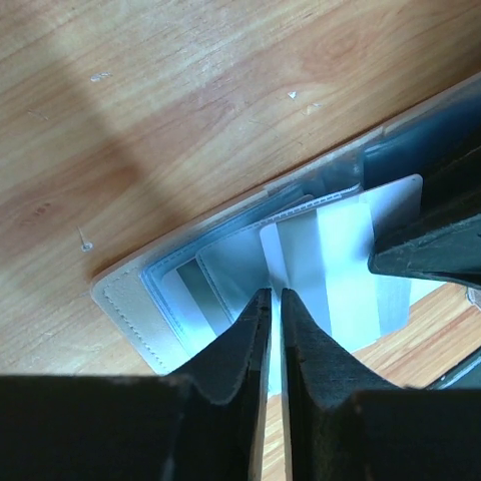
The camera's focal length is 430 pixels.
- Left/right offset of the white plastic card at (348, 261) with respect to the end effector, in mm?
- Right by 25 millimetres
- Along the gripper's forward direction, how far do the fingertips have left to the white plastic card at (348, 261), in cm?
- Approximately 0.7 centimetres
